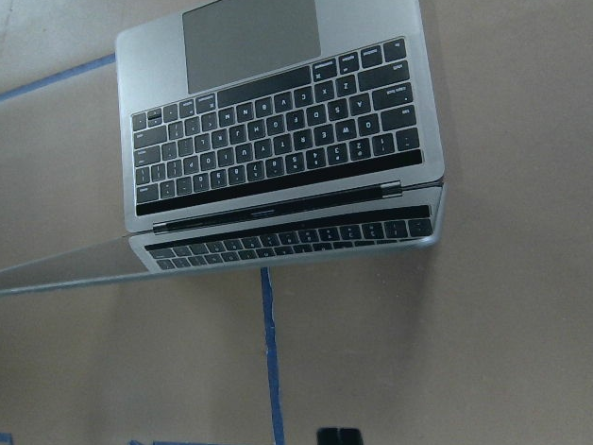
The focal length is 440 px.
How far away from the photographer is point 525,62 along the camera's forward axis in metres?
0.320

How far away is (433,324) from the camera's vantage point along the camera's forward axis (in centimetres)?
32.8

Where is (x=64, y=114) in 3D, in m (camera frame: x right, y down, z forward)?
(-0.261, -0.121, 0.492)

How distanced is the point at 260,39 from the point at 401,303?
26.4cm

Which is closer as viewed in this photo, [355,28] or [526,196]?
[526,196]

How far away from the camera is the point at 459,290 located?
0.323m

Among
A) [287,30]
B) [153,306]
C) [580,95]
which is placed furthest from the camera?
[153,306]

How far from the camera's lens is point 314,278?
366 mm

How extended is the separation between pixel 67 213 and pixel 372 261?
338 millimetres

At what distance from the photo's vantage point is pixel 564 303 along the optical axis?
0.977 feet

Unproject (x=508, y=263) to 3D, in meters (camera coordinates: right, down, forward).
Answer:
(0.152, 0.029, 0.313)

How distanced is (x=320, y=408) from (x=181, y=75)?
331mm

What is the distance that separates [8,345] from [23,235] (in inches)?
4.89

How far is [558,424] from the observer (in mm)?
293

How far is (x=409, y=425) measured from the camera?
32.8 cm

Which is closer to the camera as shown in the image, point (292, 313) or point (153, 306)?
point (292, 313)

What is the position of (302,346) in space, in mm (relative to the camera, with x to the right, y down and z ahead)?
(5, 103, 365)

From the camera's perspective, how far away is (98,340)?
44.6cm

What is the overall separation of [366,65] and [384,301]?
0.192 metres

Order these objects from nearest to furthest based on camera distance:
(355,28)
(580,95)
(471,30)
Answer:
(580,95) → (471,30) → (355,28)

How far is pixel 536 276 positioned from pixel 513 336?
46 mm

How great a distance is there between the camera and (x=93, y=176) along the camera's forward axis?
0.469 meters

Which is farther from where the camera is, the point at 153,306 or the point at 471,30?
the point at 153,306
